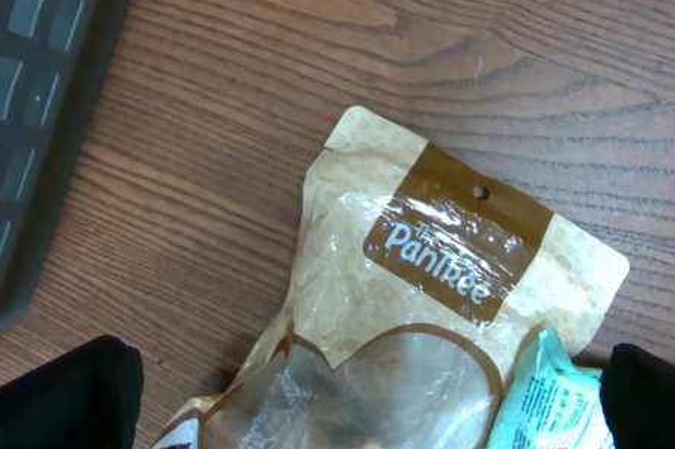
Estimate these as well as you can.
(1) Is the tan Panitee pouch within 3 centimeters of the gripper's line of approach? Format: JSON
Solution: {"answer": false}
